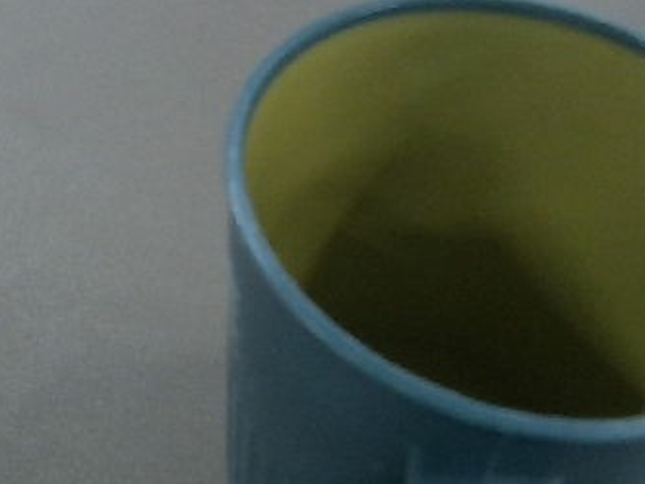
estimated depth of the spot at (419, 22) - 150mm.
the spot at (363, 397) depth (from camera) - 108mm.
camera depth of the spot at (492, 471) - 107mm.
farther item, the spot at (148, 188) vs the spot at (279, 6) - The spot at (279, 6).
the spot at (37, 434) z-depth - 193mm.
